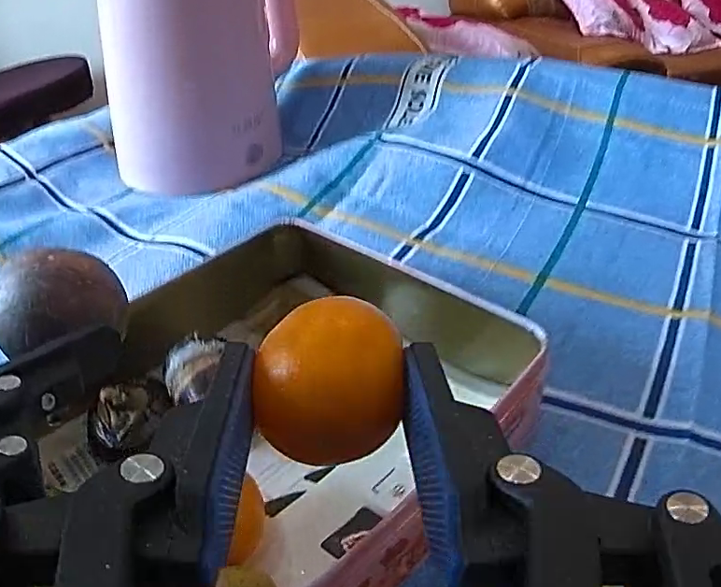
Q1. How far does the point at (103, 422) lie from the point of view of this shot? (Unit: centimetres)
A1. approx. 20.8 cm

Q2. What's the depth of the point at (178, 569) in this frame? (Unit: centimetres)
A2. approx. 6.7 cm

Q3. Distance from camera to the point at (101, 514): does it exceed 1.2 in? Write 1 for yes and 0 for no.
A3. 1

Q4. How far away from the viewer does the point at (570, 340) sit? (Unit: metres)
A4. approx. 0.261 m

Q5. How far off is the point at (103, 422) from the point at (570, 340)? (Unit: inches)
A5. approx. 8.2 in

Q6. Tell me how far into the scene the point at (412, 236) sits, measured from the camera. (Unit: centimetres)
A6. approx. 34.3 cm

